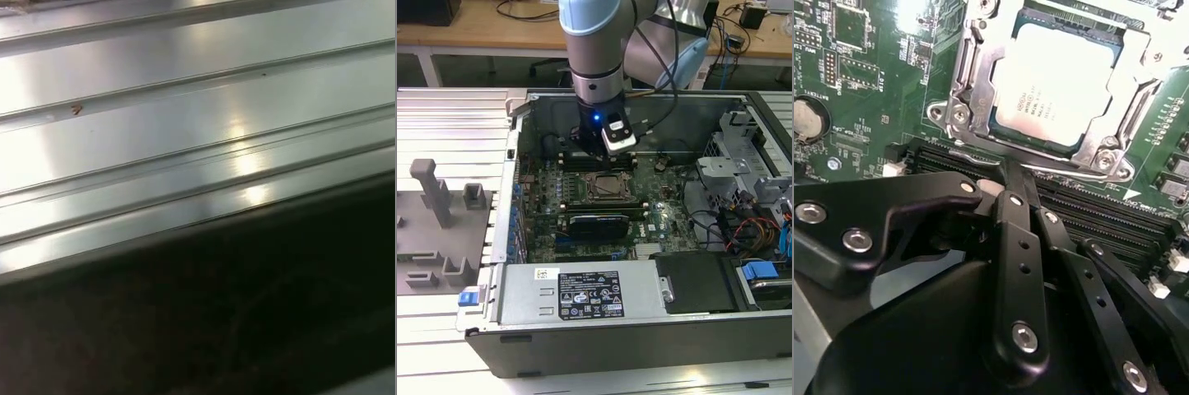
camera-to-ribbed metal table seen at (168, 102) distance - 0.21 m
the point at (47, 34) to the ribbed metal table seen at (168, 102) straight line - 0.08 m
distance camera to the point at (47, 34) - 0.20 m
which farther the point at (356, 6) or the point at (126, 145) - the point at (356, 6)
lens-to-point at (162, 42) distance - 0.21 m
